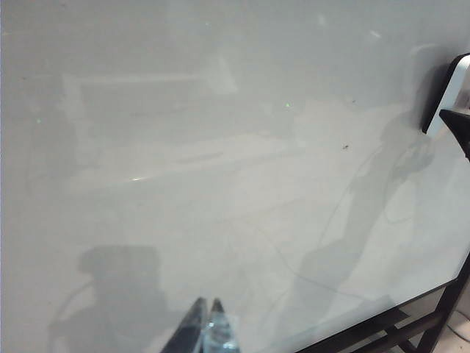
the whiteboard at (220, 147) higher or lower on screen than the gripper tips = higher
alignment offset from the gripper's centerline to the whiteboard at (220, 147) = left: 0.017m, down: 0.077m
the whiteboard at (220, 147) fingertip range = 0.298m
